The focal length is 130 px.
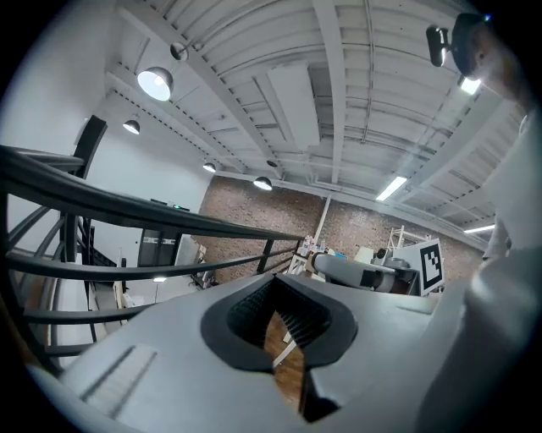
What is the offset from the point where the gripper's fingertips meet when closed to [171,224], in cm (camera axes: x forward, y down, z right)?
(24.0, -1.6, -32.9)

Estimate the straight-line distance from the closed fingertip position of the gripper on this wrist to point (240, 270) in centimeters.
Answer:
515.4

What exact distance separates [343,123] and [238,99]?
6.396ft

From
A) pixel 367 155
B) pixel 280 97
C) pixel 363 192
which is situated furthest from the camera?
pixel 363 192

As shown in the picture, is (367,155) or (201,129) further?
(201,129)

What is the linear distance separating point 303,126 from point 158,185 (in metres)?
5.484

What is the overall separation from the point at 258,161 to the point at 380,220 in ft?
15.061

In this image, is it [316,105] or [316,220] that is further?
[316,220]

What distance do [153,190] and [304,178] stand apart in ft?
19.154

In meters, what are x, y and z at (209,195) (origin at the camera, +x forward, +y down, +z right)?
(6.158, -0.880, -3.179)

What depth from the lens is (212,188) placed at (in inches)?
243.07

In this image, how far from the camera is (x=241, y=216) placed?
5129 millimetres

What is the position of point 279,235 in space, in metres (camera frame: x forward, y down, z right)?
(1.260, 0.225, 0.080)

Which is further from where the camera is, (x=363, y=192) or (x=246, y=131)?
(x=363, y=192)

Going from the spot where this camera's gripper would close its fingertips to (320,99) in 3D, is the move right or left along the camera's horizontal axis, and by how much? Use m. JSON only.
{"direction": "right", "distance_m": 0.732}

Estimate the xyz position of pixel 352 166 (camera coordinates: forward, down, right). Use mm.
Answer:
(2860, -1197, 2061)

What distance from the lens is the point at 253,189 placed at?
518.4 centimetres

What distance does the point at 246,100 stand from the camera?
1.934 metres

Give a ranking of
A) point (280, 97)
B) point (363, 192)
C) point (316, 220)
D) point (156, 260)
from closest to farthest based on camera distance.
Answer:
point (280, 97) → point (363, 192) → point (316, 220) → point (156, 260)

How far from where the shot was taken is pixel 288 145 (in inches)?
121.12

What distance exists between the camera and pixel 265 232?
0.948 m

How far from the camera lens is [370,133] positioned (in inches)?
67.26

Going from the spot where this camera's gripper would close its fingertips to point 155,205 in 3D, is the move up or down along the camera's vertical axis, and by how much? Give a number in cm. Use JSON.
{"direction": "up", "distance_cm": 7.4}

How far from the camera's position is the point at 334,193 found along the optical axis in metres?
3.951

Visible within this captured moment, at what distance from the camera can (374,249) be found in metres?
3.166

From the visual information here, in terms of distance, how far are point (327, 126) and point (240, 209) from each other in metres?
4.257

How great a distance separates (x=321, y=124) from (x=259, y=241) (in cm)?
398.4
